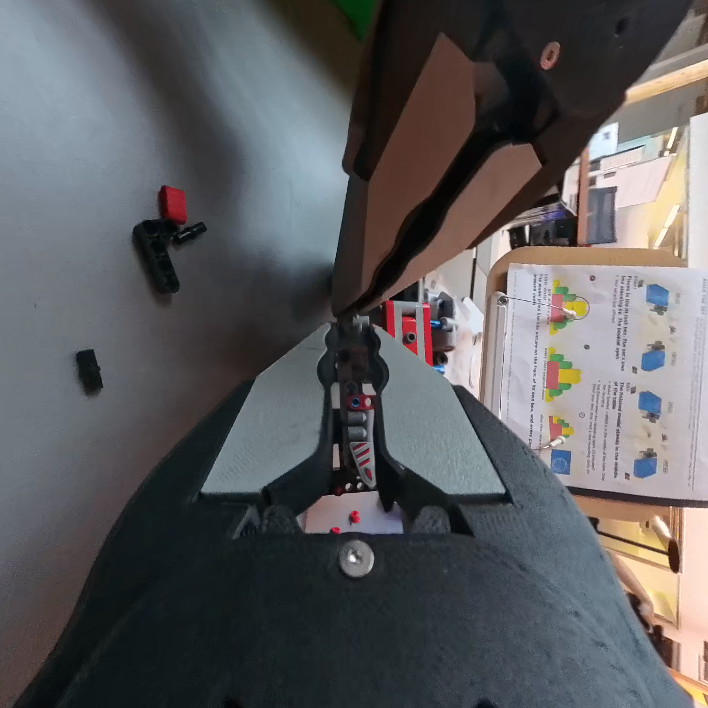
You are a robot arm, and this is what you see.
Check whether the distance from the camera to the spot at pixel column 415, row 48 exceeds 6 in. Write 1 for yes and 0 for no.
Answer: 0
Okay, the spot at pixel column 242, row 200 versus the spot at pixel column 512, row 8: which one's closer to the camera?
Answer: The spot at pixel column 512, row 8.
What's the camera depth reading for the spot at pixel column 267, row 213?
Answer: 7.2 in.
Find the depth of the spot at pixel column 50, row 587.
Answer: 4.5 in.
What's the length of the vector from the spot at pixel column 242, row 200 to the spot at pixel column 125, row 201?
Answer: 2.3 in.
